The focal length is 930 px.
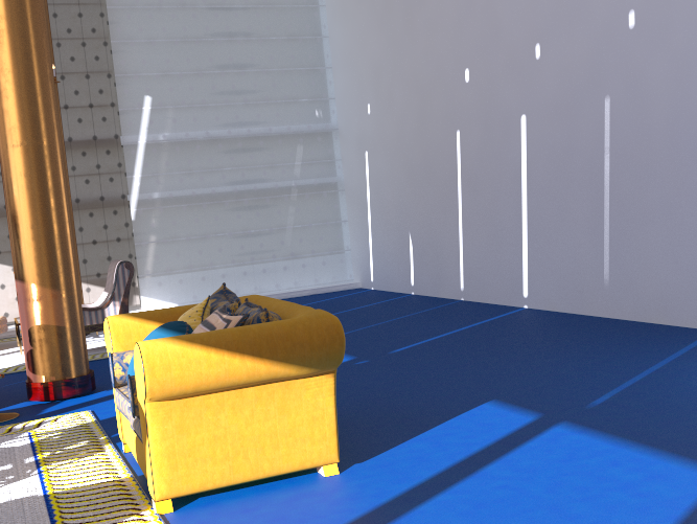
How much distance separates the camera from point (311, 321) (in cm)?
459

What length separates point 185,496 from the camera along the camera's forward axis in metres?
4.71

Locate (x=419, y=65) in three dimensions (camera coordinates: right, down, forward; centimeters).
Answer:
(94, -260, 1221)

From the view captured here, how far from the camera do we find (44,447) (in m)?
6.13

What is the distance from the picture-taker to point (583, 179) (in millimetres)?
9144

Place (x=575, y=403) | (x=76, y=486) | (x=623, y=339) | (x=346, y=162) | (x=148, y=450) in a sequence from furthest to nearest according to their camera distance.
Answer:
(x=346, y=162), (x=623, y=339), (x=575, y=403), (x=76, y=486), (x=148, y=450)

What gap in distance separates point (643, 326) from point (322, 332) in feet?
15.3

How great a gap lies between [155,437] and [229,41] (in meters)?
11.0

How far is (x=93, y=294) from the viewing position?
1403 cm

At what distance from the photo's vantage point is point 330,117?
1516cm

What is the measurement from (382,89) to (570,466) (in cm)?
961

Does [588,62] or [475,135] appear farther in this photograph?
[475,135]

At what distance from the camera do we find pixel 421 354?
8.13 metres

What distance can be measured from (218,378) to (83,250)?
10.2 meters

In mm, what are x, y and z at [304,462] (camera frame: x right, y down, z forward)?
(-219, 1011, 4700)

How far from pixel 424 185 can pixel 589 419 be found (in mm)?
7489

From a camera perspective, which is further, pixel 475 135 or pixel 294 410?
pixel 475 135

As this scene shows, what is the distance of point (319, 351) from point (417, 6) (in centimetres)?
849

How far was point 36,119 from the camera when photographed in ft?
25.2

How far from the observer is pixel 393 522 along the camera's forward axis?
3.97 metres

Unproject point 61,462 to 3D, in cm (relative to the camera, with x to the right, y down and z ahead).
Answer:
(-171, 120, 565)

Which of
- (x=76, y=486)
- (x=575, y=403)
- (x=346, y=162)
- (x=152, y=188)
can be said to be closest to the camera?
(x=76, y=486)

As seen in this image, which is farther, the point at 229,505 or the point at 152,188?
the point at 152,188
